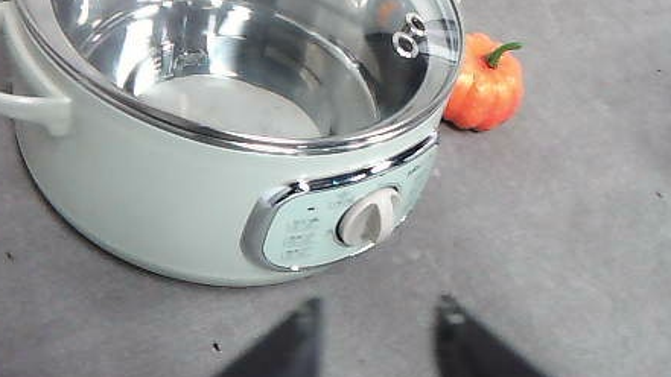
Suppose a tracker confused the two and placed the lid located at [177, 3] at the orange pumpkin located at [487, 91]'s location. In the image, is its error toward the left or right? right
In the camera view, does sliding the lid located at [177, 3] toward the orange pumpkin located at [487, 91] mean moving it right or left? right
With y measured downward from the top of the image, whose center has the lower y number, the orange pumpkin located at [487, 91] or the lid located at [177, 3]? the lid
